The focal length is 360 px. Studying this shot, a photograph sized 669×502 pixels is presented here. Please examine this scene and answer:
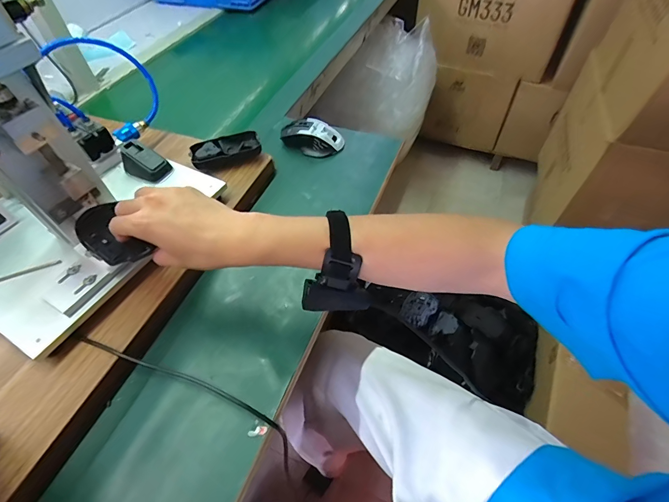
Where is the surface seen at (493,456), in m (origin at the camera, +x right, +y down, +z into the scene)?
(0.196, 0.255, 0.442)

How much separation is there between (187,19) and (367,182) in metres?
0.85

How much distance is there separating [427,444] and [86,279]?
1.528ft

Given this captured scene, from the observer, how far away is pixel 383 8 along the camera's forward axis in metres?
1.10

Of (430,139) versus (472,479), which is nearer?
(472,479)

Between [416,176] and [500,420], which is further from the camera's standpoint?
[416,176]

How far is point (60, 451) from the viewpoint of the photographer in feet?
1.14

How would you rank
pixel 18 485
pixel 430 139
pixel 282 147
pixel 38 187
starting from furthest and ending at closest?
pixel 430 139
pixel 282 147
pixel 38 187
pixel 18 485

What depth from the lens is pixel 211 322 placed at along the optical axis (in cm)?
44.4

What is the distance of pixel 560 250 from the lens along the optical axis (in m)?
0.30

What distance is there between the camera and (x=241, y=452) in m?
0.36

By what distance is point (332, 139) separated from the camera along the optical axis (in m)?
0.62

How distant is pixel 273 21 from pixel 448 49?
2.318 feet

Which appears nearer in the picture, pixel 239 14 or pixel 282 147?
pixel 282 147

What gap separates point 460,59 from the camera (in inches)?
55.98

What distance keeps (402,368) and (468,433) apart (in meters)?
0.12

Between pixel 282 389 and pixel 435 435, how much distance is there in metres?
0.22

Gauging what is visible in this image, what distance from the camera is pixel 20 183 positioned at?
1.175 feet

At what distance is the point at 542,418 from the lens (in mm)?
820

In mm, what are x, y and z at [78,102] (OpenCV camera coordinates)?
(-563, -328, 786)

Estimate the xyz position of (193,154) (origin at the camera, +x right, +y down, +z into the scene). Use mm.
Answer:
(-221, -151, 558)

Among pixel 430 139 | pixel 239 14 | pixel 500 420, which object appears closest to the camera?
pixel 500 420

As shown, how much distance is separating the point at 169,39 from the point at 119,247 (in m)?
0.83
